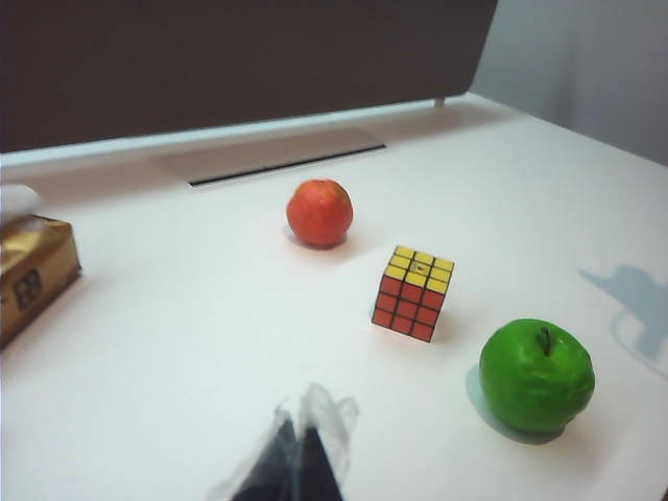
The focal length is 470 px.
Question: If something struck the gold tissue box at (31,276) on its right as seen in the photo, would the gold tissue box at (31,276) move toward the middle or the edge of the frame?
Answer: the edge

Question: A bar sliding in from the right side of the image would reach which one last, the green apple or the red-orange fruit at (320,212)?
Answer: the red-orange fruit

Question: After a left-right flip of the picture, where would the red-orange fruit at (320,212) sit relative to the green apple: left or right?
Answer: right

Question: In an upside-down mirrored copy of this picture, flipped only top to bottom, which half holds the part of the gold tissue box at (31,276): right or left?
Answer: left

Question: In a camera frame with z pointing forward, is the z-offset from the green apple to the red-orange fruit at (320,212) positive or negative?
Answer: positive

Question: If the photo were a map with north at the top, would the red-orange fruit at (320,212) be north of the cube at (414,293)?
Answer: yes

